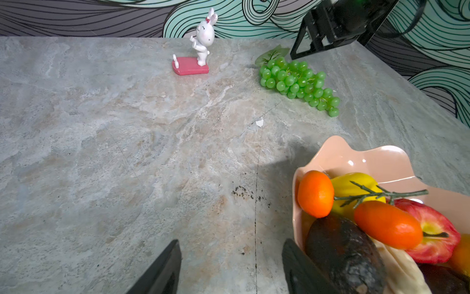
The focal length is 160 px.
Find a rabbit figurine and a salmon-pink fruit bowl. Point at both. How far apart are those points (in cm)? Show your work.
Rabbit figurine: pixel (203, 41), depth ≈ 32.4 cm
Salmon-pink fruit bowl: pixel (384, 162), depth ≈ 24.0 cm
Gap in the image plane ≈ 35.4 cm
Depth gap = 32.4 − 24.0 = 8.4 cm
Distance = √(gap in the image plane² + depth gap²) = √(35.4² + 8.4²) = 36.4 cm
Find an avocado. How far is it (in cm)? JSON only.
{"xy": [340, 248], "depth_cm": 12.9}
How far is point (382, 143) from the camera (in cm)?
34.2
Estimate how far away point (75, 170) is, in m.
0.218
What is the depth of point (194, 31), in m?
0.466
